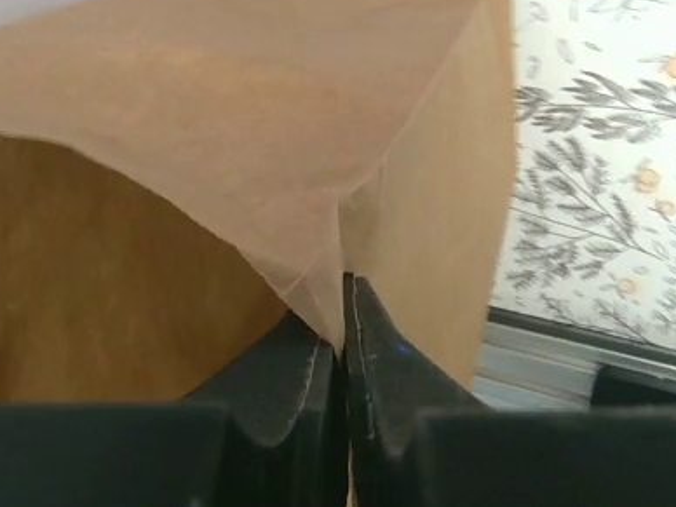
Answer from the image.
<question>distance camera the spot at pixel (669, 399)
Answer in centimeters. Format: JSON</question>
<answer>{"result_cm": 41.4}</answer>
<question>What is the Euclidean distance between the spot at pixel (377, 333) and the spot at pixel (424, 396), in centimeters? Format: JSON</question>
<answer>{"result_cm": 2.3}</answer>
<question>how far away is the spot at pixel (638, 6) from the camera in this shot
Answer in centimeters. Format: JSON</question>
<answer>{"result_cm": 31.9}</answer>
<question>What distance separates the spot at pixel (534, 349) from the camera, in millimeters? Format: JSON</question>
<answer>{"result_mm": 443}</answer>
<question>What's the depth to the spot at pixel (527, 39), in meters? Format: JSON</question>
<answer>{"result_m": 0.350}</answer>
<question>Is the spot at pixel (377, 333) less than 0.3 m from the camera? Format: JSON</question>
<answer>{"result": true}</answer>
